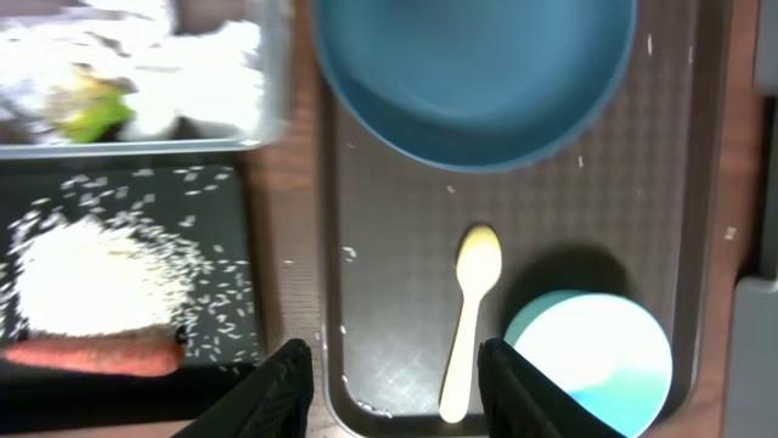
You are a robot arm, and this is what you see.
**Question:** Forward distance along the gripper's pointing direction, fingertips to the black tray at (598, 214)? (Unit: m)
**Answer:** 0.209

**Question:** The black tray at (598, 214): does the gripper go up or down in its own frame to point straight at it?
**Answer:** down

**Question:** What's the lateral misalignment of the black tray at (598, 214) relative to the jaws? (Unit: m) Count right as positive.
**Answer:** 0.163

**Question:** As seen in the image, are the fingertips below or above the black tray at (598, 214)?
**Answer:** below

